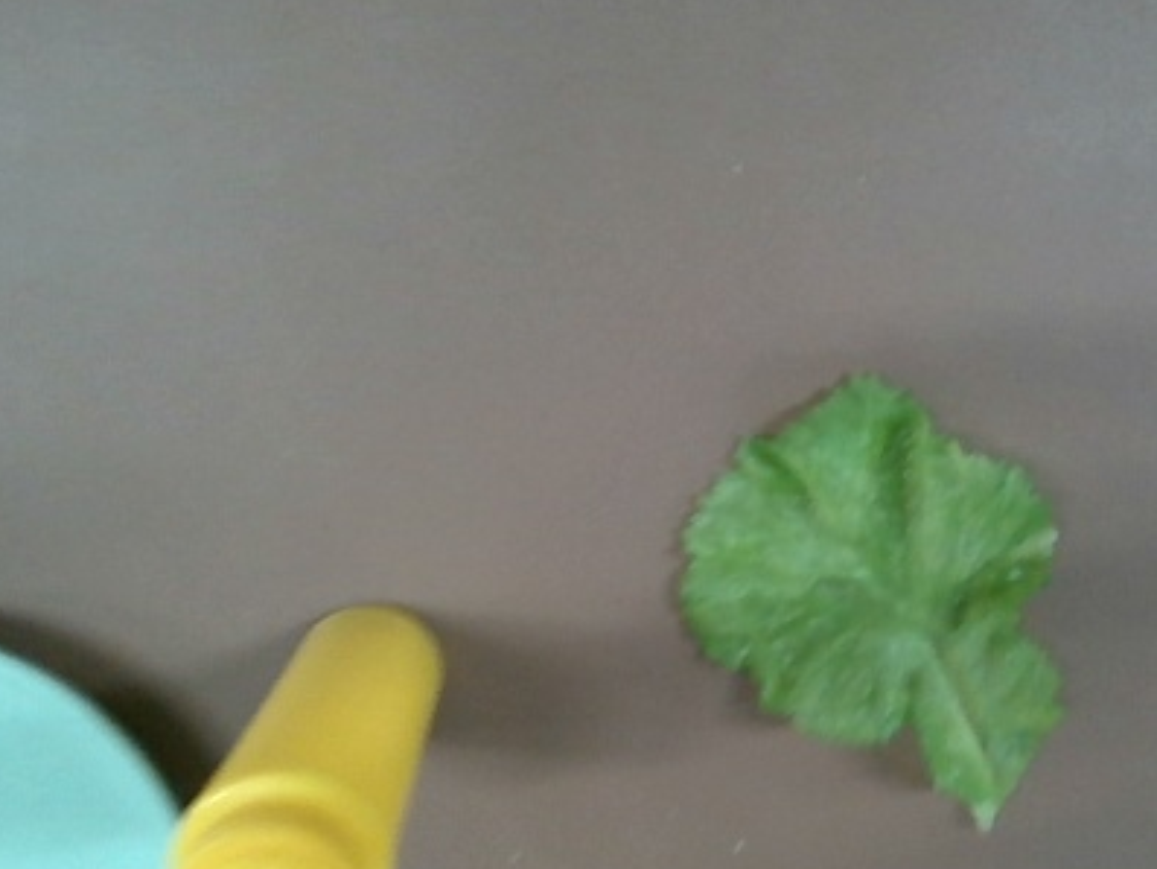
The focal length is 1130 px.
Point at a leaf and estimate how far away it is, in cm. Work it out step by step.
Location: (872, 555)
Opposite edges: (724, 476), (1056, 698)
Apparent span = sqrt((1056 - 724)^2 + (698 - 476)^2) = 399 px
Real span ≈ 14.4 cm
Distance from the camera = focal length * real span / apparent span = 1130 * 14.4 / 399 = 40.8 cm
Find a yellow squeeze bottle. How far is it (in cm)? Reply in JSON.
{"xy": [295, 826], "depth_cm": 24.1}
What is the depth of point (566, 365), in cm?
36.3
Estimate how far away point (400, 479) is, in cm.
36.7
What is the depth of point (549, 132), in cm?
34.5
